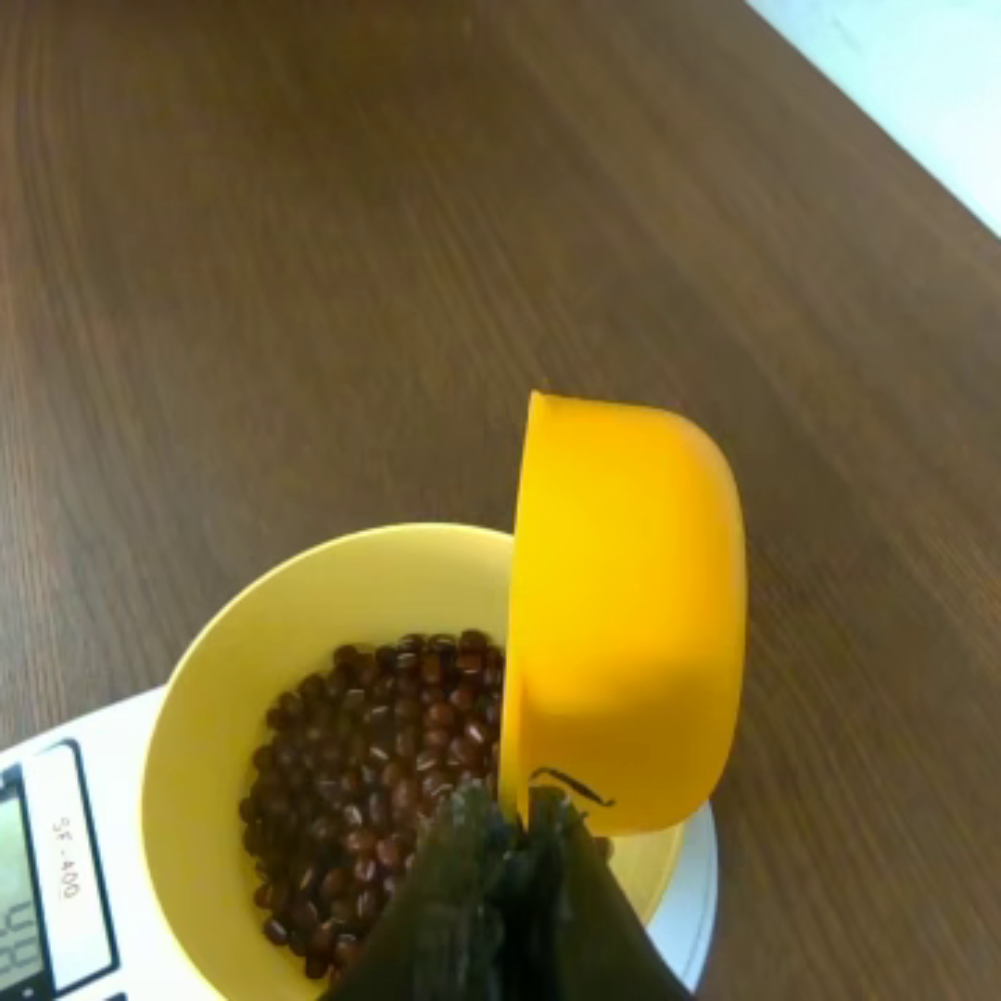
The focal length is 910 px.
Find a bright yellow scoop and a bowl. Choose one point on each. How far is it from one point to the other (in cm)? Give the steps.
Bright yellow scoop: at (624, 677), depth ≈ 10.7 cm
Bowl: at (407, 579), depth ≈ 24.1 cm
Gap across the image ≈ 4.2 cm
Depth gap = 24.1 - 10.7 = 13.4 cm
Total distance = √(gap across the image² + depth gap²) = √(4.2² + 13.4²) = 14.0 cm
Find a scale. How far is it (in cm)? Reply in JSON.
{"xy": [12, 888], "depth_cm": 24.4}
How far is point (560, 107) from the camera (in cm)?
48.1
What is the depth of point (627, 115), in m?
0.48
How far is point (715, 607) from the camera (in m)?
0.11
